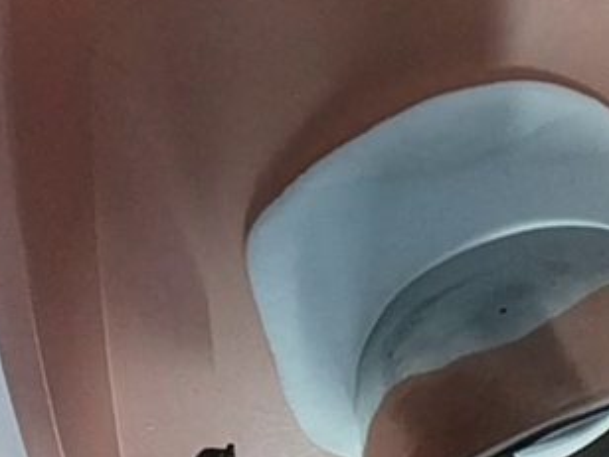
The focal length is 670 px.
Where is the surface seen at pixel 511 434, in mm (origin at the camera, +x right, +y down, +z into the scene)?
(23, 24, 73)

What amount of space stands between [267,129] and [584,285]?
50mm

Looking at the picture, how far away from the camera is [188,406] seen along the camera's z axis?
0.127m

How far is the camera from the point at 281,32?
0.283 ft

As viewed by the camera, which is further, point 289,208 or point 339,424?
point 339,424

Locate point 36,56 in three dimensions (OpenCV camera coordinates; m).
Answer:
(-0.033, -0.020, 0.075)

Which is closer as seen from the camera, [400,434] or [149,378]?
[400,434]

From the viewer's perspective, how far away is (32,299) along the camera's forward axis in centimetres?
8.8

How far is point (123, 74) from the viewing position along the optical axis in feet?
0.291

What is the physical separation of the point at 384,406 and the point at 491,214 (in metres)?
0.032

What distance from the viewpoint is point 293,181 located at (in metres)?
0.098

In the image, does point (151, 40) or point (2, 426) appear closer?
point (151, 40)

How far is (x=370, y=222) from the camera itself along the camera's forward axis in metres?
0.097

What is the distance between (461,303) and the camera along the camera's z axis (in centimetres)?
9.3

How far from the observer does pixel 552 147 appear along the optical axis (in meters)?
0.092

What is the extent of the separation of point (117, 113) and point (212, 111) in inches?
0.54

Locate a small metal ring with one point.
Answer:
(578, 432)
